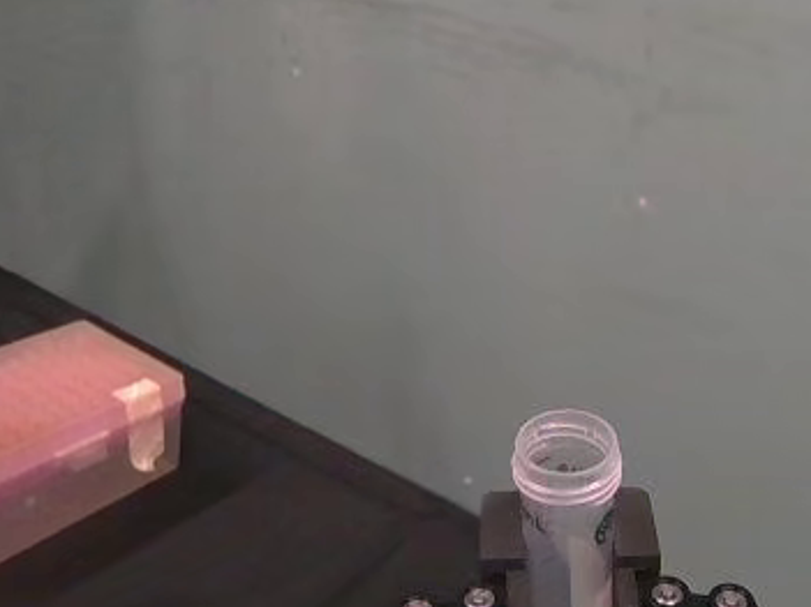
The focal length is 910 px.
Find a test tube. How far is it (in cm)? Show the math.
Location: (571, 568)
Edges: (527, 557), (611, 557)
Size in the image = 611 - 527 = 84 px
True size: about 1.3 cm
Depth = focal length * true size / size in the image = 910 * 1.3 / 84 = 14.1 cm
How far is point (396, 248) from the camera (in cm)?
91.2
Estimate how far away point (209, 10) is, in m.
0.958
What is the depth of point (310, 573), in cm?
40.6
